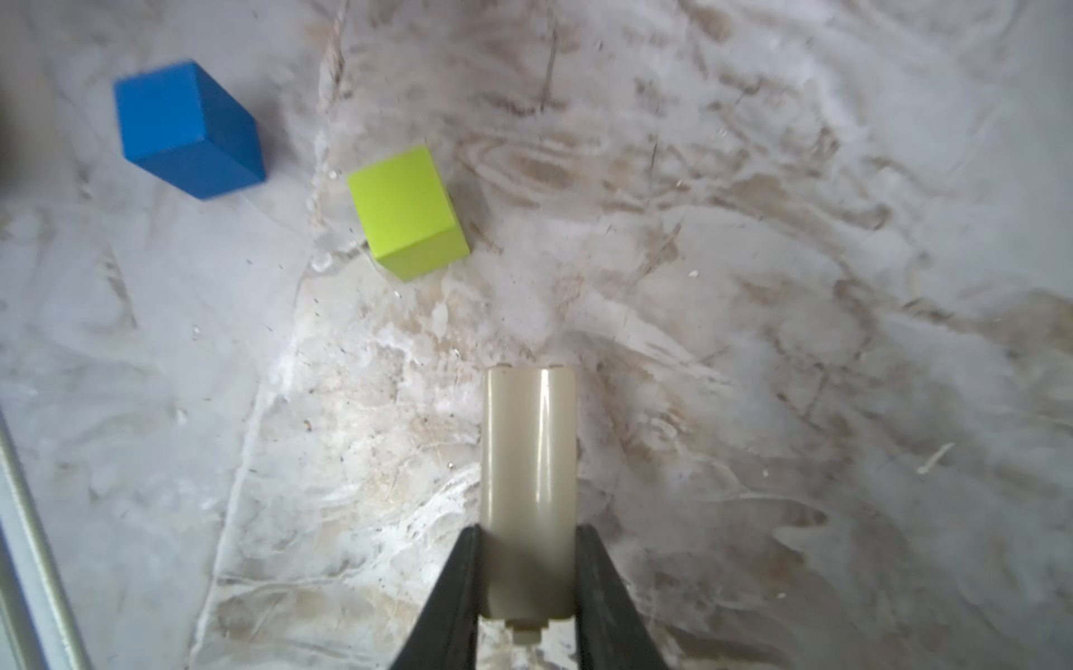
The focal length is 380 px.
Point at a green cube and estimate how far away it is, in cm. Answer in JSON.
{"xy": [407, 211], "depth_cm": 12.6}
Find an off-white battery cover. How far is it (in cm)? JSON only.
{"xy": [528, 453], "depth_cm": 8.7}
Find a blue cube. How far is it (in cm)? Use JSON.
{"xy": [189, 130], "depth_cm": 13.1}
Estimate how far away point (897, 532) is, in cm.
14.0
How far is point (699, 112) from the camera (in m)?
0.162
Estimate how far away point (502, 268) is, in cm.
15.4
